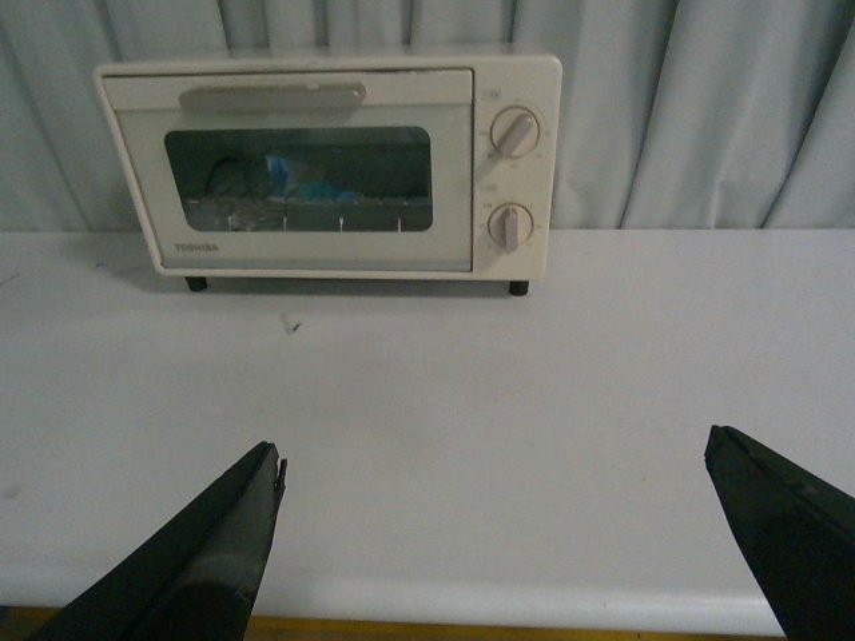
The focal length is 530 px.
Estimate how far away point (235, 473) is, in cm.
8.6
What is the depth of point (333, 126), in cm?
46.5
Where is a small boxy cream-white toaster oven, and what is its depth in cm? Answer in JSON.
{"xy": [227, 194], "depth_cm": 49.7}
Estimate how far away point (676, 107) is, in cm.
56.4
